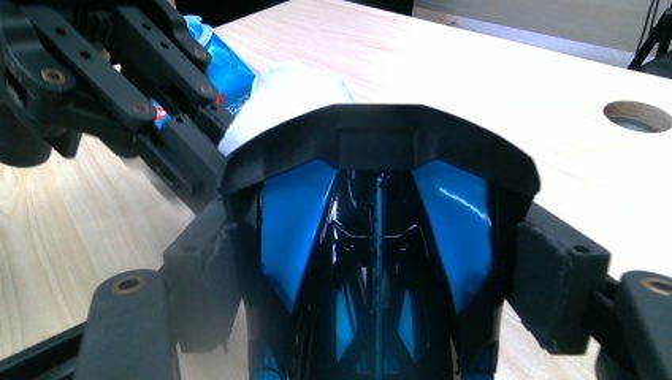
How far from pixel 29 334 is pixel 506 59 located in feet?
1.589

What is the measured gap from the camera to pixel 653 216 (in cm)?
22.4

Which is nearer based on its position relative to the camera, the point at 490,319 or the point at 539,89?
the point at 490,319

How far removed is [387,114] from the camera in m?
0.070

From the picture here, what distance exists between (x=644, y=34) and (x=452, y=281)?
1.538 meters

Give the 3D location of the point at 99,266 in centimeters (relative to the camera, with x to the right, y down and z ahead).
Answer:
(-16.5, 5.4, 23.8)

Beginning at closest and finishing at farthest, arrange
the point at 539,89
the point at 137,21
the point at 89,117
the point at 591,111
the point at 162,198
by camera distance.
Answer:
the point at 89,117 → the point at 137,21 → the point at 162,198 → the point at 591,111 → the point at 539,89

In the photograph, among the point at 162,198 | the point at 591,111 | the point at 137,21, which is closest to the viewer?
the point at 137,21

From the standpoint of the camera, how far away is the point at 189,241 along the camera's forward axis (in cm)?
6.8

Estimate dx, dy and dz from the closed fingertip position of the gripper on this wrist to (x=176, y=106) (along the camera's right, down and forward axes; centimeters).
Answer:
(-7.4, -4.0, 2.8)

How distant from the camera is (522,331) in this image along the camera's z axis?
18.1cm

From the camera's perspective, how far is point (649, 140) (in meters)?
0.275

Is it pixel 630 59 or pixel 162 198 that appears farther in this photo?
pixel 630 59

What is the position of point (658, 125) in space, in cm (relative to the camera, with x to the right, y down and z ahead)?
(28.8, -5.7, 30.5)

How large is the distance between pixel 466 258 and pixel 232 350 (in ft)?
0.525

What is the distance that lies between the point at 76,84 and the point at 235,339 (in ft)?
0.486

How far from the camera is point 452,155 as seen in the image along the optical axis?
0.071 meters

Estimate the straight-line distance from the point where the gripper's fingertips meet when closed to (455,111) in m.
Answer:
0.253

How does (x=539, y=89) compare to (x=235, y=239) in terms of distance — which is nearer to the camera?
(x=235, y=239)

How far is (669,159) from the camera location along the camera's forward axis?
0.259 m

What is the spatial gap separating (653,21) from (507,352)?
4.762 feet

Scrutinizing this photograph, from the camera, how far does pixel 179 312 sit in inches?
2.60

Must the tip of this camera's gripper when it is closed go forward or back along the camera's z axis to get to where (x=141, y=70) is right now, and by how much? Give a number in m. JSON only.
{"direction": "forward", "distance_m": 0.027}

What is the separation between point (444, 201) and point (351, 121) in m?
0.026

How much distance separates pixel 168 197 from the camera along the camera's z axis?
0.281m

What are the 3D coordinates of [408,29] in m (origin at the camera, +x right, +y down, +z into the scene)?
(0.101, -0.222, 0.476)

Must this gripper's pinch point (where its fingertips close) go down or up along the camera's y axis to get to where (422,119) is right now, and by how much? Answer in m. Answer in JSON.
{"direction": "up", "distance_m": 0.021}
